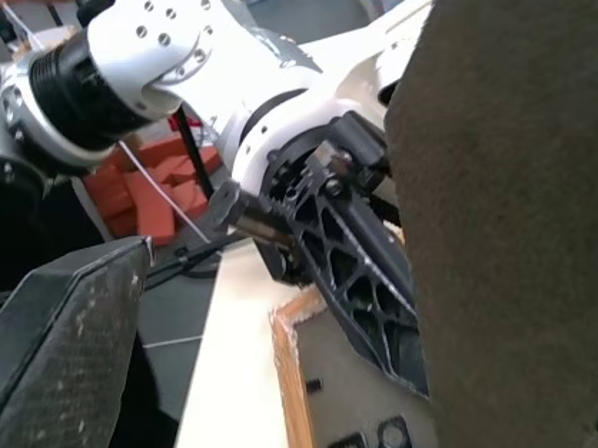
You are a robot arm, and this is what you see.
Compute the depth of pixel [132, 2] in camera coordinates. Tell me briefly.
Pixel [132, 2] is at a depth of 25.6 cm.
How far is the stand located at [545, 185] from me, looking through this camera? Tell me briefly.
The distance between the lens and the stand located at [545, 185] is 6.6 cm.
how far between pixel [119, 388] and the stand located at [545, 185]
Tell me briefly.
Taking depth into account, pixel [119, 388] and the stand located at [545, 185] are 6.5 cm apart.
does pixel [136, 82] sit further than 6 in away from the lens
Yes
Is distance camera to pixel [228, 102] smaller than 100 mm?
No
